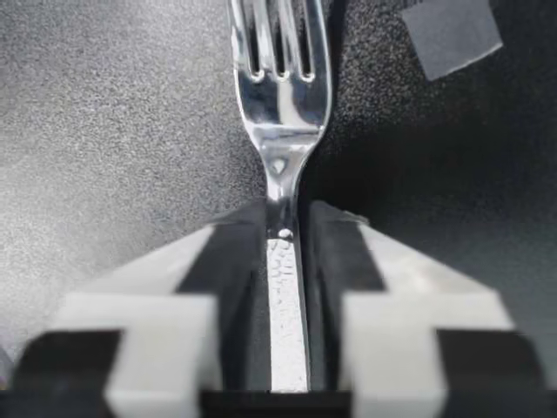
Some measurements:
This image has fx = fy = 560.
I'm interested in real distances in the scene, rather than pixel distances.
What distance separates pixel (218, 78) from pixel (379, 144)? A rough figure will do. -> I'd say 46 millimetres.
From where this photo was taken, how far away is the tines @ (278, 52)? A rough figure will do. -> The camera is 135 millimetres from the tines @ (278, 52).
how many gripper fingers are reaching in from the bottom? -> there are two gripper fingers.
Please compare pixel (379, 144) and pixel (25, 188) and say which is nearer to the camera. -> Pixel (379, 144) sits closer.
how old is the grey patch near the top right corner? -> i can't tell how old it is from a photo.
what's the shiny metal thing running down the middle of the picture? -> it's a fork.
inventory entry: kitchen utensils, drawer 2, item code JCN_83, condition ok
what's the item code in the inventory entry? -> the item code is JCN_83.
